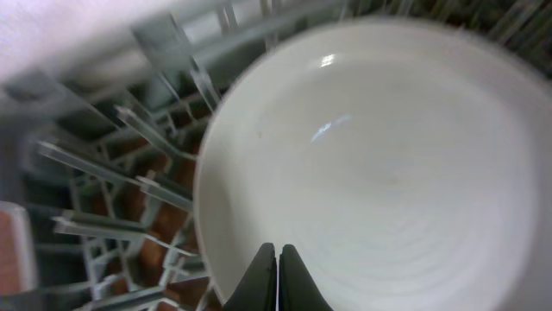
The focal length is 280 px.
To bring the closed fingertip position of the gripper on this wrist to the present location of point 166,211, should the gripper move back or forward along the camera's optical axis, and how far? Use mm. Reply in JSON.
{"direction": "forward", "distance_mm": 155}

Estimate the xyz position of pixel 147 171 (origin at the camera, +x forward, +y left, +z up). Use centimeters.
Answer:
(26.1, 11.7, -1.6)

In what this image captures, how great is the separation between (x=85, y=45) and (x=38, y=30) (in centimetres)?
2.6

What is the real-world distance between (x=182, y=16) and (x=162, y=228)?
0.174 meters

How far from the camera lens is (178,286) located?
0.227 m

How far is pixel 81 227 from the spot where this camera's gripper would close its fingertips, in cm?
13.7

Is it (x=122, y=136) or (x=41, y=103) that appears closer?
(x=41, y=103)

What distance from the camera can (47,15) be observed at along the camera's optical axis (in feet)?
0.570

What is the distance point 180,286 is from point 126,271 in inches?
1.77

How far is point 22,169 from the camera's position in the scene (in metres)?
0.209

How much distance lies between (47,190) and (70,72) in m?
0.100

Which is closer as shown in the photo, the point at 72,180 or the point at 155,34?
the point at 155,34

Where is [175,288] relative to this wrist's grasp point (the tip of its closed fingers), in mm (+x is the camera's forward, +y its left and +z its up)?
(132, 80, -75)

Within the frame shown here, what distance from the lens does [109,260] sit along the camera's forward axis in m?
0.233

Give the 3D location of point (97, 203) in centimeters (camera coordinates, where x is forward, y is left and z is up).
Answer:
(25.7, 16.3, -4.5)

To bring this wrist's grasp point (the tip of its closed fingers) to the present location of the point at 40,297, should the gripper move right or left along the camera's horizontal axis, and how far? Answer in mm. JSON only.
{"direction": "left", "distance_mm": 152}

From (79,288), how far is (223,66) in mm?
215

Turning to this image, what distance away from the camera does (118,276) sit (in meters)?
0.225

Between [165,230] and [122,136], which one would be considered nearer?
[165,230]

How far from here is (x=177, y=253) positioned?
0.225 meters

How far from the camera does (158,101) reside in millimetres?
259

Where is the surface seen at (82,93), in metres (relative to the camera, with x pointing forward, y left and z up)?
(0.219, 0.151, 0.048)

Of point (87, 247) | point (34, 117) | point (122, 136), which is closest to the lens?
point (34, 117)

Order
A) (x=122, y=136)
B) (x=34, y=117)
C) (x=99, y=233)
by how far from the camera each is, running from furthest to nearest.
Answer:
(x=122, y=136) > (x=34, y=117) > (x=99, y=233)

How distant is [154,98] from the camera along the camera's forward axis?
253 mm

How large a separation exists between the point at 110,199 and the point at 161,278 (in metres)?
0.084

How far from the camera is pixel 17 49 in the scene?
182 mm
